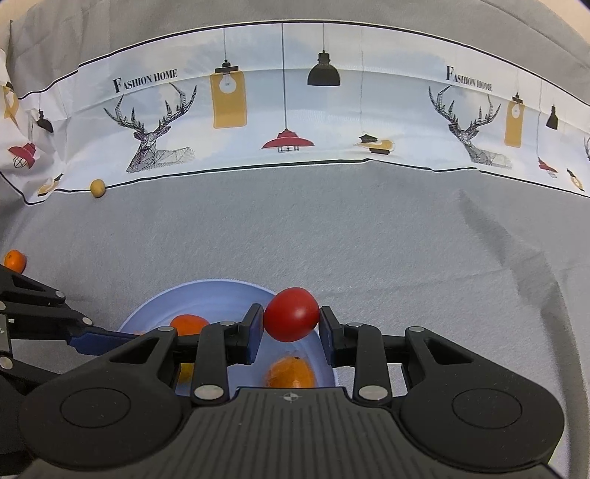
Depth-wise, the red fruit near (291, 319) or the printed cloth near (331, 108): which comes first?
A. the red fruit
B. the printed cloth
A
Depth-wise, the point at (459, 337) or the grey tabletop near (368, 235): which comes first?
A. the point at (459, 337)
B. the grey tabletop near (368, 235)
A
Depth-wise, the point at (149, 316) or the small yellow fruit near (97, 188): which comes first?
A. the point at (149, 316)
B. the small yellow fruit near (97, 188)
A
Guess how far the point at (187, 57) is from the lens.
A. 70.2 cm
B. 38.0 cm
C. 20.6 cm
B
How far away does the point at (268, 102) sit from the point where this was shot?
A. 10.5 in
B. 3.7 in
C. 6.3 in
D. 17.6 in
D
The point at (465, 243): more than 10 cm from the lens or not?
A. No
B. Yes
B
